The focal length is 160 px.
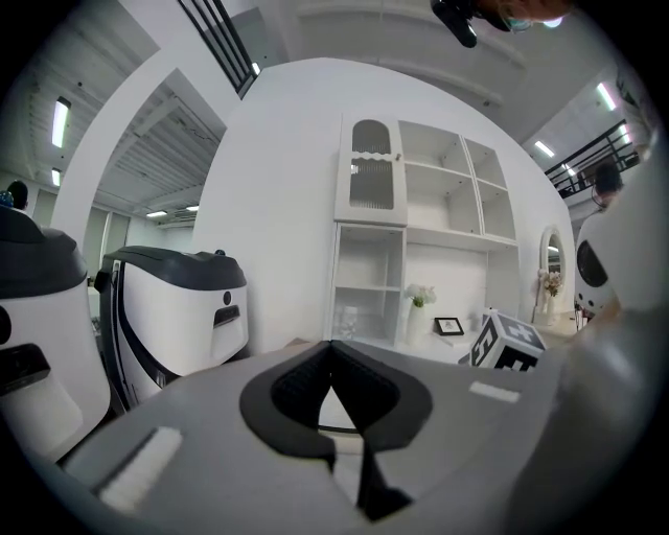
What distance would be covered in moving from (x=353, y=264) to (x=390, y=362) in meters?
0.79

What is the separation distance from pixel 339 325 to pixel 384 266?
15.45 inches

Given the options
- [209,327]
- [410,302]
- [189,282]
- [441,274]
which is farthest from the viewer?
[441,274]

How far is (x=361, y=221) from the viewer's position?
1.995 ft

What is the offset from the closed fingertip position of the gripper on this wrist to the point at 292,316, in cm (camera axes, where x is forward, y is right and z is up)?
(74.0, -22.8, -23.5)

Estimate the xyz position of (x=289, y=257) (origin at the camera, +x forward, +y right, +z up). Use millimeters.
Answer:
(876, -240, 42)

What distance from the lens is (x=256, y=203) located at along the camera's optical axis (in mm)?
935

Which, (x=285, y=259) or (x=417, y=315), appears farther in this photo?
(x=285, y=259)

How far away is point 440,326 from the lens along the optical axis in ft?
2.36

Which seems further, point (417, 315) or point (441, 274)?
point (441, 274)

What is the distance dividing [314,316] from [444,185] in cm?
103.2

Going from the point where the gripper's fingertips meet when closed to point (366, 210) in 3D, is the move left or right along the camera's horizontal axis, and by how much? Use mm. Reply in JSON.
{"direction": "right", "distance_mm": 133}

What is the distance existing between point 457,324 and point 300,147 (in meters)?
1.49

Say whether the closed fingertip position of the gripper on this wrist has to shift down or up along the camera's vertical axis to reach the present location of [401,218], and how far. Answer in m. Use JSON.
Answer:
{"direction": "up", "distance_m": 0.238}

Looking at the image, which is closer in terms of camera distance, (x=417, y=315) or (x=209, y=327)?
(x=209, y=327)

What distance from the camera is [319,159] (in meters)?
0.91

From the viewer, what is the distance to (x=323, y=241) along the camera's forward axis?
0.86 metres

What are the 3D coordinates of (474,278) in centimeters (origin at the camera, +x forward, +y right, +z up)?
(77.5, 87.9, -8.3)

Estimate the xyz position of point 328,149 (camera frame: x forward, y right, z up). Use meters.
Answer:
(0.906, -0.017, 0.761)

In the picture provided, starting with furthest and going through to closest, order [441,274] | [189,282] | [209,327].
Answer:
[441,274]
[209,327]
[189,282]

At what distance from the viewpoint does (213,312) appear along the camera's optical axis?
18.08 inches

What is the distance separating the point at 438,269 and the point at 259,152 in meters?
1.46

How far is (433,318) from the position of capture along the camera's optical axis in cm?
78.9

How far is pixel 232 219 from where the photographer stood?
0.95 metres

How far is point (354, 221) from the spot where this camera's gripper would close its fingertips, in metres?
0.56

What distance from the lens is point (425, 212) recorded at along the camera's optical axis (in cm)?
83.9

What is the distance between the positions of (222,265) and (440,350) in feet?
3.13
